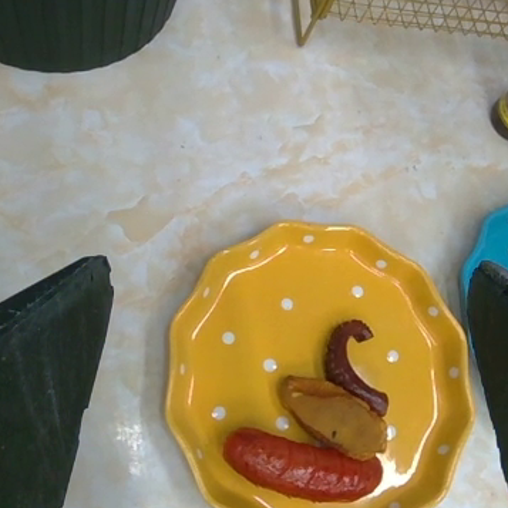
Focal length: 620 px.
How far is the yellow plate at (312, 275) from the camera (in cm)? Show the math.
Actual span: about 19.0 cm
Edges: (170, 379), (468, 379)
Span in pixels = 468 - 170 = 298 px
Distance from the camera = focal length * actual span / span in pixels = 620 * 19.0 / 298 = 39.5 cm
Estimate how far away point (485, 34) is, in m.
0.550
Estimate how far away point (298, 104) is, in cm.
47.1
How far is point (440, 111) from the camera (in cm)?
50.5
